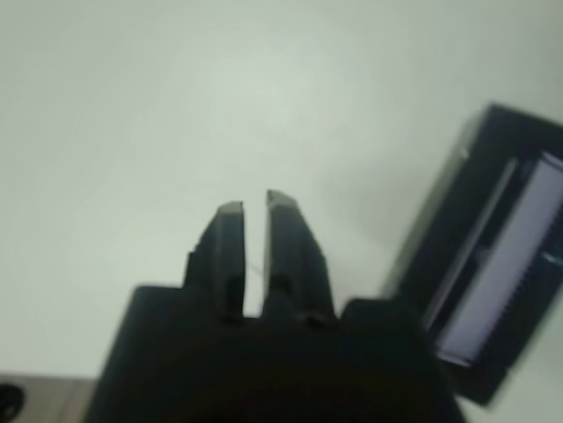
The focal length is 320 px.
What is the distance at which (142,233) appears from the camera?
7.26 inches

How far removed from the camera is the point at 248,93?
0.574 feet

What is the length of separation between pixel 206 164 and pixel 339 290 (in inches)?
3.85

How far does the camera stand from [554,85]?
0.487 ft

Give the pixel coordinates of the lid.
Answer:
(511, 256)

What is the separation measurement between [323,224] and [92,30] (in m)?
0.18

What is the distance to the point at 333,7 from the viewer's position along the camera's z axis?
6.63 inches

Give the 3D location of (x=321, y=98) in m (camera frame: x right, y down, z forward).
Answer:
(0.019, -0.056, 0.168)

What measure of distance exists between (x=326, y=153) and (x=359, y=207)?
0.102ft

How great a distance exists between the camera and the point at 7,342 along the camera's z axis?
20.3cm

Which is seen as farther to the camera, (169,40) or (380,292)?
(169,40)

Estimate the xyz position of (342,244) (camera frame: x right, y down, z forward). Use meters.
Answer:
(0.030, 0.016, 0.163)

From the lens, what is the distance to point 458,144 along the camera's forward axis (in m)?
0.15

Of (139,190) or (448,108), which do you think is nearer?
(448,108)

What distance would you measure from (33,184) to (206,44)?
0.14 meters

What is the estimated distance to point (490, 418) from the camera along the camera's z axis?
0.491ft

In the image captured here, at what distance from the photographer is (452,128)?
15.6 centimetres
